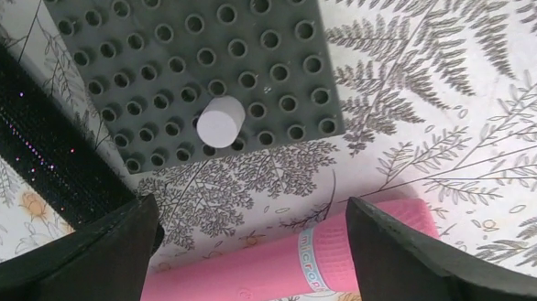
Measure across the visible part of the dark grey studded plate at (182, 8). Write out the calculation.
Actual size ≈ 12.4 cm
Opposite edges: (73, 55), (318, 10)
Size in the image = √((318 - 73)² + (55 - 10)²) = 249 px
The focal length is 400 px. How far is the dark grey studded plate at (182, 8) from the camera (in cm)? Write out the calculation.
Distance = focal length × actual size / size in the image = 400 × 12.4 / 249 = 19.9 cm
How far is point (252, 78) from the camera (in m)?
0.192
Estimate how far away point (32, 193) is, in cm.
26.8
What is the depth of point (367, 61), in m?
0.189
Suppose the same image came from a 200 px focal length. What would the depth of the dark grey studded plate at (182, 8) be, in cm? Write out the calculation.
Distance = focal length × actual size / size in the image = 200 × 12.4 / 249 = 10.0 cm
